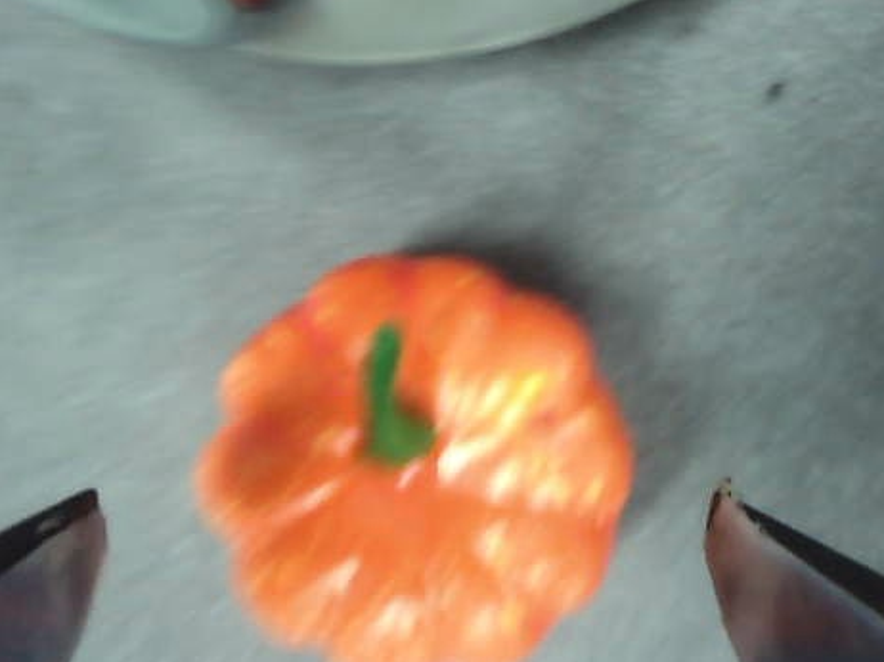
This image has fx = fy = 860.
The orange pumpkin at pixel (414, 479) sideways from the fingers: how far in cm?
Right: 0.1 cm

